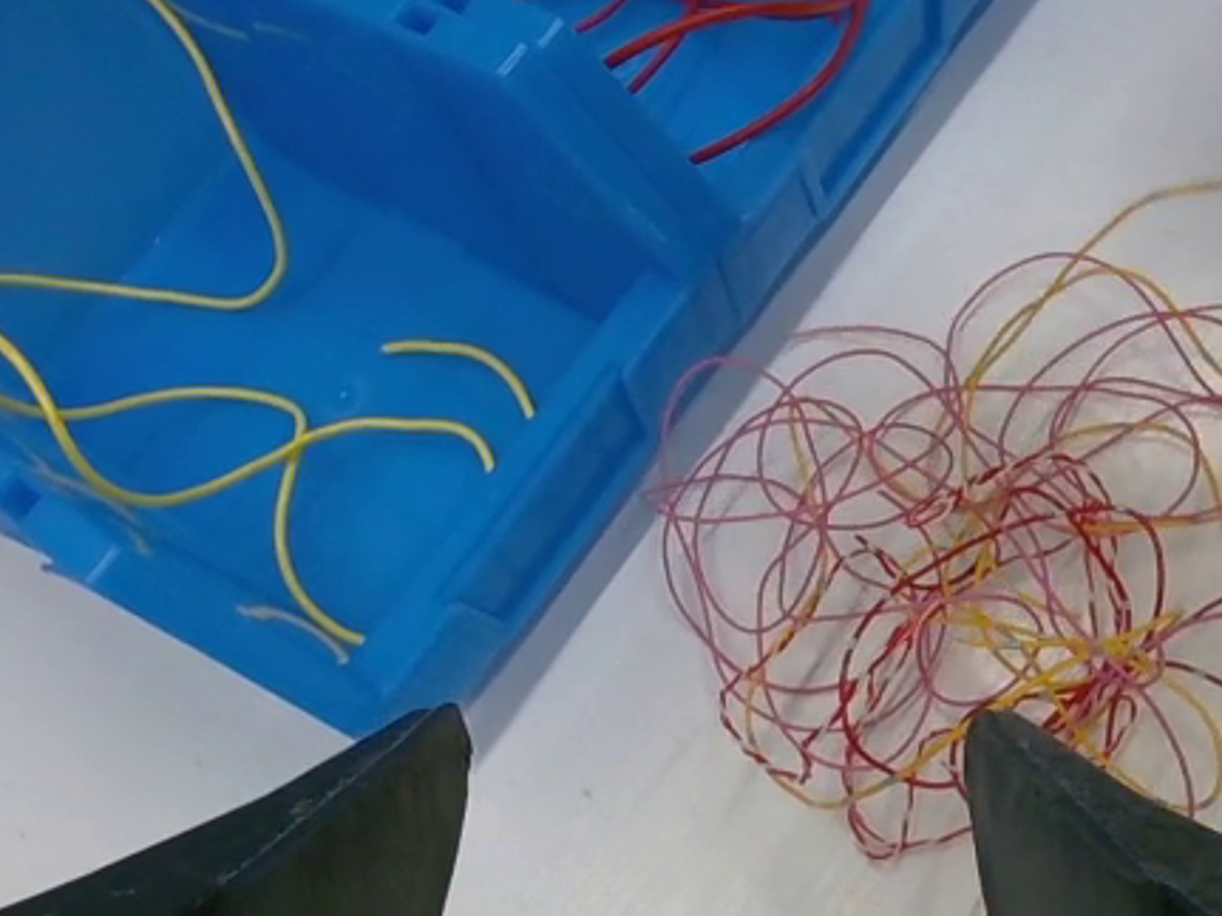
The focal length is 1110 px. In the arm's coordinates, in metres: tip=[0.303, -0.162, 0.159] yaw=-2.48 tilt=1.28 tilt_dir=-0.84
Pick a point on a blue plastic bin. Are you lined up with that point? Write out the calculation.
Blue plastic bin: pixel (474, 182)
Spot straight below the gripper: (859, 884)
Error right in the image ≈ -0.090 m
Error up in the image ≈ 0.183 m
Image right, in the arm's axes = (cos(yaw), sin(yaw)) = (cos(-2.48), sin(-2.48)) = (-0.789, -0.614)
Image up, in the arm's axes = (-sin(yaw), cos(yaw)) = (0.614, -0.789)
Move = error right × image right + error up × image up = -0.090 × (-0.789, -0.614) + 0.183 × (0.614, -0.789) = (0.183, -0.089) m
Goal = tip + move = (0.303, -0.162) + (0.183, -0.089) = (0.486, -0.251) m
Distance to move = √(0.183² + (-0.089)²) = 0.203 m
Lined up (within 0.02 m)? 0.203 ≥ 0.02, so no
